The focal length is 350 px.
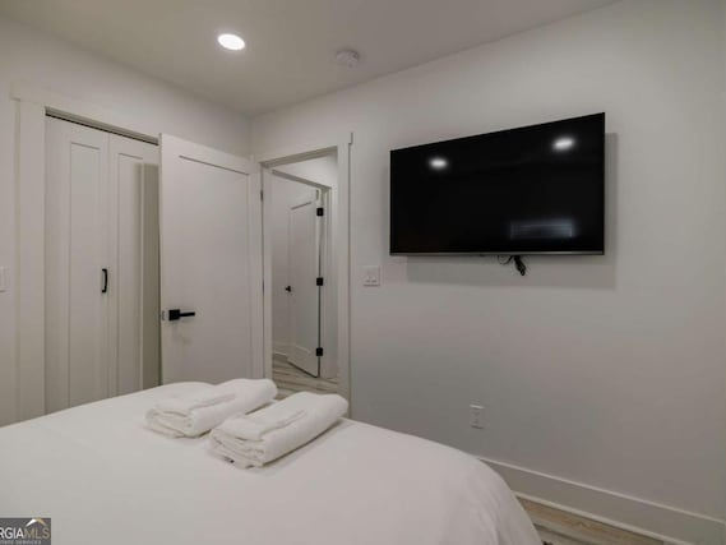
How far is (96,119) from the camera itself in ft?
7.19

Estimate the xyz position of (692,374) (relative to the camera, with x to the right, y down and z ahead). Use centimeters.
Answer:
(149, 46, 153)

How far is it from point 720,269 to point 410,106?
185cm

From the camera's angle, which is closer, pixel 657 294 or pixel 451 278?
pixel 657 294

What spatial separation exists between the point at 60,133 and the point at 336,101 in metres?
1.70

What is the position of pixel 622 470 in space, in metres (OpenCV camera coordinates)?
(1.27, 0.96, 1.67)

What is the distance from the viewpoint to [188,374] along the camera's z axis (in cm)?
253

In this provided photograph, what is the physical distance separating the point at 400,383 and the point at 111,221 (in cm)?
216

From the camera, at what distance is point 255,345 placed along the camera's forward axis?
303 centimetres

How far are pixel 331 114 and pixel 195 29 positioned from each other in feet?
3.19

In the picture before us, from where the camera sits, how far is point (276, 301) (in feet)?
16.4

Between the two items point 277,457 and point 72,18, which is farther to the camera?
point 72,18

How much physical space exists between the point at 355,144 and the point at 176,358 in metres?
1.92

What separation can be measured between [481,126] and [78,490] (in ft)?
7.53

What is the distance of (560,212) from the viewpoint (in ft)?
5.67

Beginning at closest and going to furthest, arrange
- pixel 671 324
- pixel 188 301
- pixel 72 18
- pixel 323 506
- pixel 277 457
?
pixel 323 506
pixel 277 457
pixel 671 324
pixel 72 18
pixel 188 301

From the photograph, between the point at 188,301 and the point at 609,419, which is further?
the point at 188,301

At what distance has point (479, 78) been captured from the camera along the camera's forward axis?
2.06 metres

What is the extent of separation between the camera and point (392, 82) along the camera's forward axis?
7.80 ft

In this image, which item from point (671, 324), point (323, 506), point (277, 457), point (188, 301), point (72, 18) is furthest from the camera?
point (188, 301)

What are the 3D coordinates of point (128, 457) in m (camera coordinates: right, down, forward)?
(-0.70, 0.56, 1.10)

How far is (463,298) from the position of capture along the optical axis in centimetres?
210

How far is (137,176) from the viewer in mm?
2504
